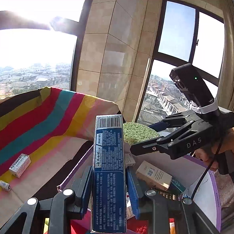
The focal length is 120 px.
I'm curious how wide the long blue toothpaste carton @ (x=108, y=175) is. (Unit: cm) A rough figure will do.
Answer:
3
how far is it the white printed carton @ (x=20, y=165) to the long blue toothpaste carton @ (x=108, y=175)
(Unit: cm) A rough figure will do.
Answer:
29
